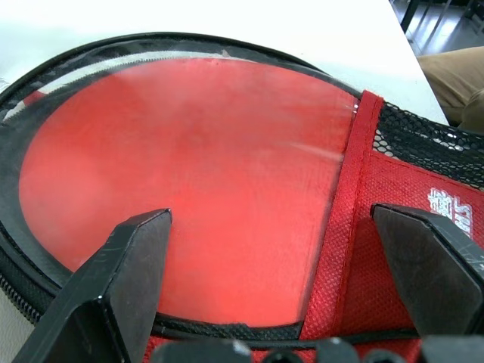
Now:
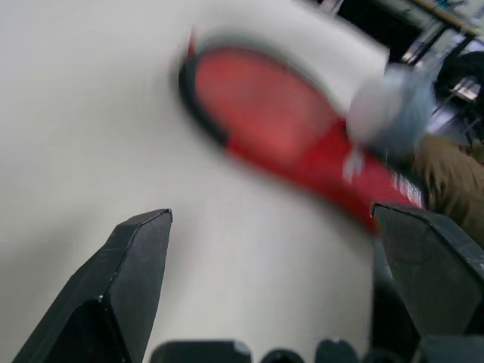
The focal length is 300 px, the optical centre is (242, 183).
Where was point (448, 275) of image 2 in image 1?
on the gripper
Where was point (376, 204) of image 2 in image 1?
on the gripper
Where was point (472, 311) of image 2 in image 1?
on the gripper
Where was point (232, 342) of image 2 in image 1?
on the gripper
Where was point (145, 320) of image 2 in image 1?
on the gripper
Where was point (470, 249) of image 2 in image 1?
on the gripper
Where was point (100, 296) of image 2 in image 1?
on the gripper
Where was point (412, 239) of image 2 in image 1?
on the gripper
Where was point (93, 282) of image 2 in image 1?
on the gripper
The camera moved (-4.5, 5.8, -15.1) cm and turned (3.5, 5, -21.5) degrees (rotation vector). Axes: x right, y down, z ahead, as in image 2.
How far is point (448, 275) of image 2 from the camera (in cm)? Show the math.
Same point in image 1: it moves with the camera, so can't triangulate
Depth by eye ~ 6.6 cm
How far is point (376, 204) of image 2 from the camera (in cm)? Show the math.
Same point in image 1: it moves with the camera, so can't triangulate
Depth by eye ~ 10.3 cm
